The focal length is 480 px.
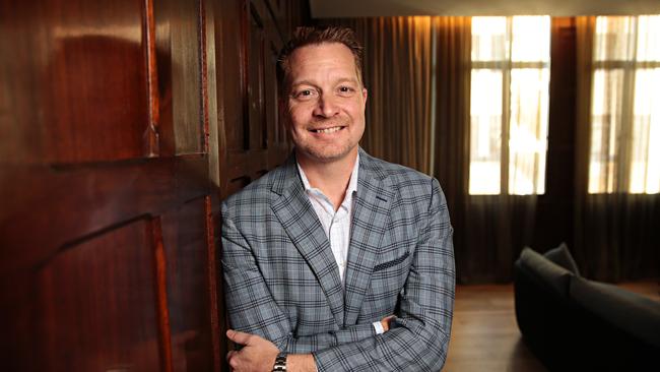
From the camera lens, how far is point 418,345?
3.78 feet

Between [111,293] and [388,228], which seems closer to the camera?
[111,293]

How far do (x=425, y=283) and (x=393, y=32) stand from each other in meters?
4.11

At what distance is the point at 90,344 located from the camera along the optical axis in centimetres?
46

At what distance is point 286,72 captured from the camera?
1.28 meters

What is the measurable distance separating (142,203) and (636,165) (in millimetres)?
5649

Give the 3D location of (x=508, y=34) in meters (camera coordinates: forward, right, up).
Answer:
(4.91, 1.81, 1.54)

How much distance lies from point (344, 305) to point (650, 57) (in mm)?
5204

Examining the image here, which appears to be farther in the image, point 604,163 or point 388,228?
point 604,163

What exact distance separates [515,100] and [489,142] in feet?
1.65

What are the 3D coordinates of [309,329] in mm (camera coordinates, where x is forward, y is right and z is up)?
(1209, -52, -360)

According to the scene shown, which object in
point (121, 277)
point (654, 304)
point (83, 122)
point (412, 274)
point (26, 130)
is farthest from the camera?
point (654, 304)

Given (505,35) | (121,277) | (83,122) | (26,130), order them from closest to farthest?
(26,130)
(83,122)
(121,277)
(505,35)

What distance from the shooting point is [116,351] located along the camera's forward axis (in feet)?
1.67

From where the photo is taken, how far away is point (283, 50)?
130 cm

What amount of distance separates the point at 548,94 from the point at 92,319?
529 cm

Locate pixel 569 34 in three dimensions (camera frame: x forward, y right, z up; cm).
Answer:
(499, 247, 157)

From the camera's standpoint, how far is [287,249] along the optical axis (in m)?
1.21

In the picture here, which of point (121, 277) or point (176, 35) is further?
point (176, 35)

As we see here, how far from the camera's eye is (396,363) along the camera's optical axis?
1.12 meters

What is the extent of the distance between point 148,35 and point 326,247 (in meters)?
0.72

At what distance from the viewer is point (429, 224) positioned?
128 cm

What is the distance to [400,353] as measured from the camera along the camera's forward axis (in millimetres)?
1133
